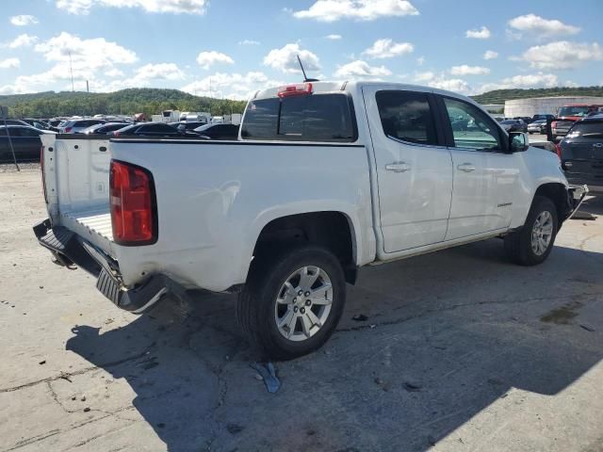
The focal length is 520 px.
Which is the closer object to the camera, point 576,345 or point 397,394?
point 397,394

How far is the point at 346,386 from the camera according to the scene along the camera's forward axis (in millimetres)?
3389

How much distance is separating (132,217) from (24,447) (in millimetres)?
1343

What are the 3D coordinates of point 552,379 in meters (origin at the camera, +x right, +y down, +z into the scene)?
(1.69, 1.03, 3.50)

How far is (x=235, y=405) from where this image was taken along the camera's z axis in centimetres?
318

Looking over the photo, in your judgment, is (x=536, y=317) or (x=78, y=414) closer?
(x=78, y=414)

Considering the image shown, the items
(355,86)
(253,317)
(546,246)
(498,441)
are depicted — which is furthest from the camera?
(546,246)

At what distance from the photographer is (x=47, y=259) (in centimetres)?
641

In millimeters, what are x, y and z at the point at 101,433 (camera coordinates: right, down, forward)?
(-1115, 1157, 2895)

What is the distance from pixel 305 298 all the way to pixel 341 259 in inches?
22.6

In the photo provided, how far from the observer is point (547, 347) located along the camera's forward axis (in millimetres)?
3990

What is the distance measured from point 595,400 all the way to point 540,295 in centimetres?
203

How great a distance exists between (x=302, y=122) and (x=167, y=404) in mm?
2625

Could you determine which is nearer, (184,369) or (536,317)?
(184,369)

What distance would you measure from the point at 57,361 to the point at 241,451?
1.76 m

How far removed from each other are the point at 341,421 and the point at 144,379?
4.50 feet

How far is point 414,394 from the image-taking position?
3.30 m

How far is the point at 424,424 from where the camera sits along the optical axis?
2.99 metres

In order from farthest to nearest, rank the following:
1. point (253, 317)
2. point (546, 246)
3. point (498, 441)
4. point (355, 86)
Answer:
point (546, 246), point (355, 86), point (253, 317), point (498, 441)

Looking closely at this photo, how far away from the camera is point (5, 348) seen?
3.93 metres

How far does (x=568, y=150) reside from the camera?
32.7 ft

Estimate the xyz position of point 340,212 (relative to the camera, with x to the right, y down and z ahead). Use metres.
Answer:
(0.29, -0.10, 3.84)

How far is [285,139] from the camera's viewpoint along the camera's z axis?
4812mm
